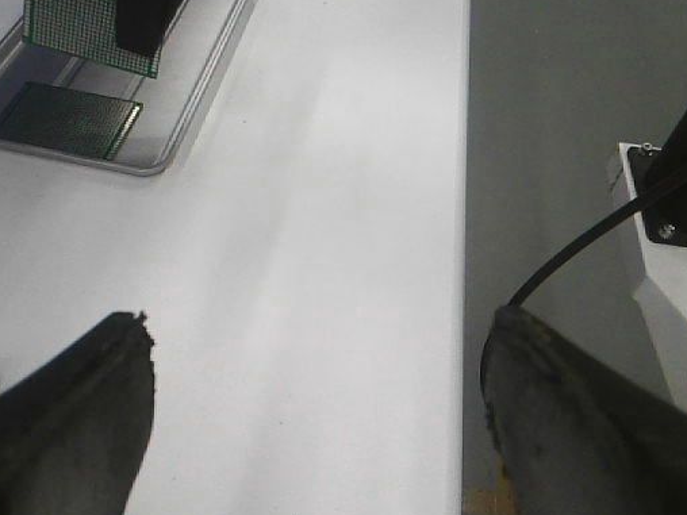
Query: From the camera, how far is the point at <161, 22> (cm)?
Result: ~36.1 centimetres
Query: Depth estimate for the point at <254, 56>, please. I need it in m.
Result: ~0.480 metres
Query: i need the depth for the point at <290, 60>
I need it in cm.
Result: ~48.1 centimetres
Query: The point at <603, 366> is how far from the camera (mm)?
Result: ~92 millimetres
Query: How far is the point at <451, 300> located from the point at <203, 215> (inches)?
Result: ~5.9 inches
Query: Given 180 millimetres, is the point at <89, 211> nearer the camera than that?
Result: no
